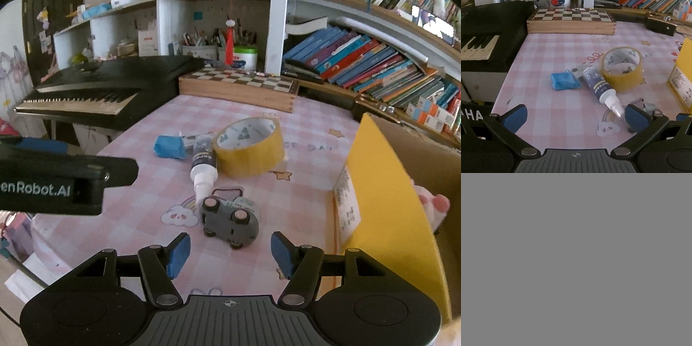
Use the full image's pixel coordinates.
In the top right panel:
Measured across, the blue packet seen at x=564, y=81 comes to 35 millimetres.
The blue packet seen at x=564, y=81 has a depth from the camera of 294 millimetres.
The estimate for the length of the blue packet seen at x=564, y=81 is 51 millimetres.
